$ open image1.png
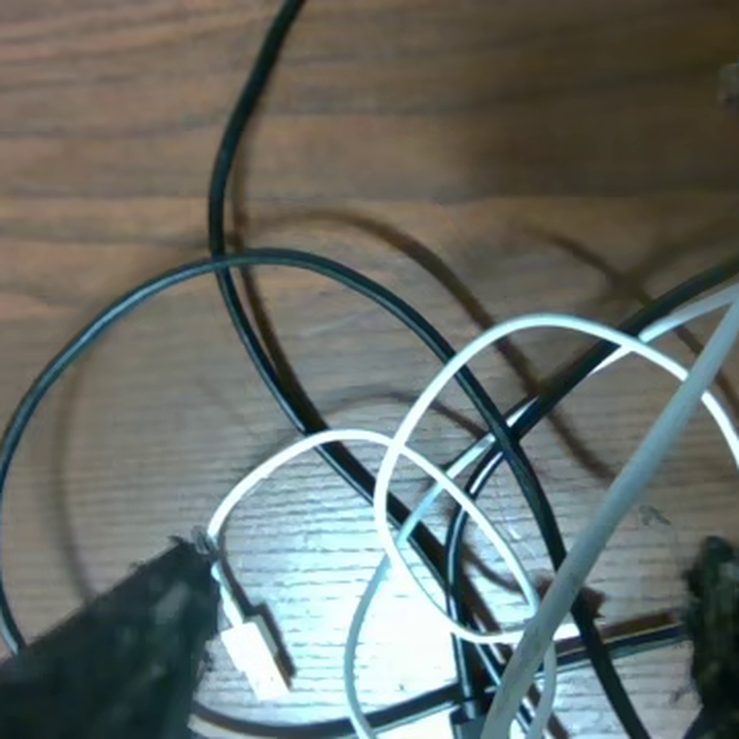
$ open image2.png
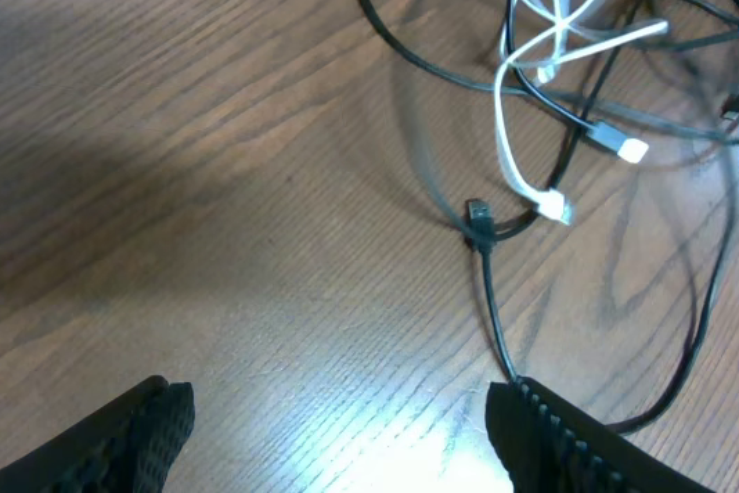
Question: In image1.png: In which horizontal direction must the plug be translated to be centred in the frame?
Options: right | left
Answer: right

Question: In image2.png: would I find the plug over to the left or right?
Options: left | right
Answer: right

